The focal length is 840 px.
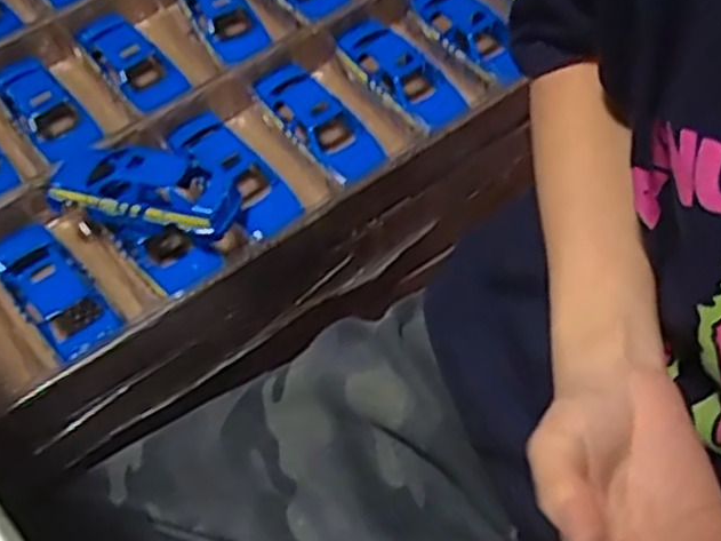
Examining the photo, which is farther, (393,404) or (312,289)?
(312,289)

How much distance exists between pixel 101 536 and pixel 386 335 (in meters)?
0.26

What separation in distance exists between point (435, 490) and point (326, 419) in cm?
8.1

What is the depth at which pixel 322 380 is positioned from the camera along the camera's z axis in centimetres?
53.6

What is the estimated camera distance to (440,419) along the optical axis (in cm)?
50.0

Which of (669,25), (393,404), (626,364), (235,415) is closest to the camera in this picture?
(669,25)

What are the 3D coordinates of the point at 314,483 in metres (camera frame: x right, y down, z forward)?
(-0.029, 0.133, 0.529)

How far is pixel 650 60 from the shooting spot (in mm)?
306

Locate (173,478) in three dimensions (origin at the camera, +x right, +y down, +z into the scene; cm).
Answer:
(-12.3, 13.7, 55.7)

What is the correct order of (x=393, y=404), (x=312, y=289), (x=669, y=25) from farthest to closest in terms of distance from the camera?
(x=312, y=289)
(x=393, y=404)
(x=669, y=25)

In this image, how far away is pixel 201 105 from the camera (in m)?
0.66

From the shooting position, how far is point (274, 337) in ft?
2.15

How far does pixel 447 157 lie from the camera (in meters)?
0.65

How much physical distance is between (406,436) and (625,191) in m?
0.20

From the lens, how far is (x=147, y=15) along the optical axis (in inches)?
29.41

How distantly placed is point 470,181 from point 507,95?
0.258ft

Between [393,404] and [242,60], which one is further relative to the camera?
[242,60]

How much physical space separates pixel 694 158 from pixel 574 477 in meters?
0.12

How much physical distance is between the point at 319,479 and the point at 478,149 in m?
0.29

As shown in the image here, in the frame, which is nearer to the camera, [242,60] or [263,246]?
[263,246]

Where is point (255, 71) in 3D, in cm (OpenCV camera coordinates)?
(-8.4, -16.0, 67.5)

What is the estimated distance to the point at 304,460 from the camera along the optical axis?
0.53 metres

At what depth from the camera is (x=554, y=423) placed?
30.0cm
